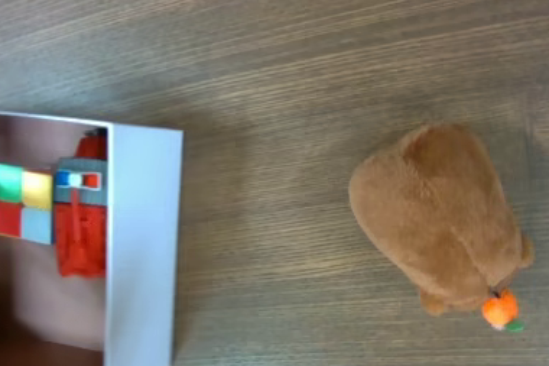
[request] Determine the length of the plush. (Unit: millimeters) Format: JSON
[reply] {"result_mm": 121}
